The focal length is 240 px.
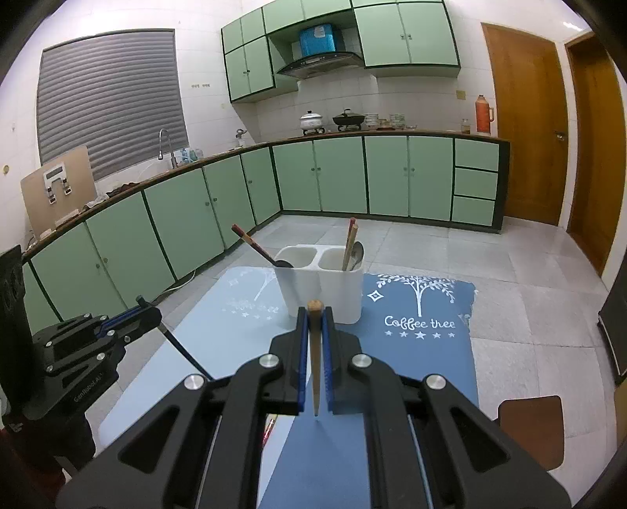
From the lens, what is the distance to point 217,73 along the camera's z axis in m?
1.923

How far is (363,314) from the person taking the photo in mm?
437

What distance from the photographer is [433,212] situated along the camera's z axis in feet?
5.901

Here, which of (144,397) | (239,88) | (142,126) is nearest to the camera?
(144,397)

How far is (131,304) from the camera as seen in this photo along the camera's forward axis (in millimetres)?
1196

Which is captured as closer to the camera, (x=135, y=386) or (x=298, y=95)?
(x=135, y=386)

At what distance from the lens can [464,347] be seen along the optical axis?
1.063ft

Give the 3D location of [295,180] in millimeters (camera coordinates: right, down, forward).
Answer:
(-185, -744, 2275)

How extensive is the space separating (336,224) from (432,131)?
45.89 inches

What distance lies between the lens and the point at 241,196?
1953 millimetres

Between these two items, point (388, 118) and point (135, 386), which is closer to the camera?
point (135, 386)

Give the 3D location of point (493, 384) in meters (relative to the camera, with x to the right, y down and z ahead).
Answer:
(0.706, 0.505, 0.643)

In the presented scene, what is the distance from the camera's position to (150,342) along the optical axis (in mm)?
1080

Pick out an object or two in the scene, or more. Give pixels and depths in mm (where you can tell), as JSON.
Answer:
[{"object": "plain wooden chopstick", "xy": [316, 376]}, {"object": "shiny spoon", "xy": [357, 255]}, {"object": "dark spoon", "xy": [259, 249], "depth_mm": 375}, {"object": "dark blue mat", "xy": [423, 352], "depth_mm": 337}, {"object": "white cup holder", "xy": [319, 290], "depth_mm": 403}]

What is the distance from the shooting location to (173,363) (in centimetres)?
37.0

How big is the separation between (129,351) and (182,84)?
2.334 metres

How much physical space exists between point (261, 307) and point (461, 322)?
1.319ft

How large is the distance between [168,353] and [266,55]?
2.595 metres
